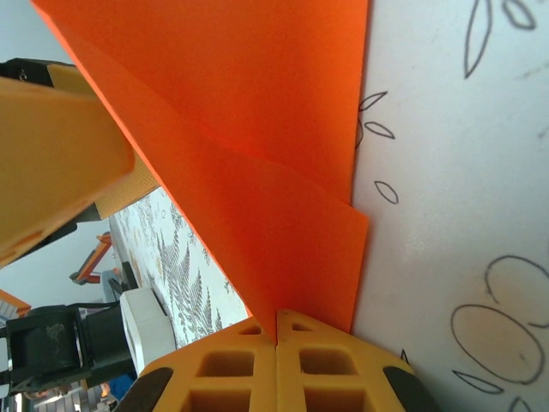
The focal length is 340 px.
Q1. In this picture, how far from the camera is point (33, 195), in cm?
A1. Roughly 6.0 centimeters.

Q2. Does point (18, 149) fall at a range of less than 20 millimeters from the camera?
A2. No.

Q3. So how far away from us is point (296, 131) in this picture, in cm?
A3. Roughly 6.7 centimeters.

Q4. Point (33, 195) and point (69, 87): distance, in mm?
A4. Roughly 74 millimeters.

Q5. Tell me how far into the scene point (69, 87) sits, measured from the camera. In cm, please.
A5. Roughly 11.7 centimeters.

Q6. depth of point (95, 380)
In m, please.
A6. Roughly 0.411 meters.

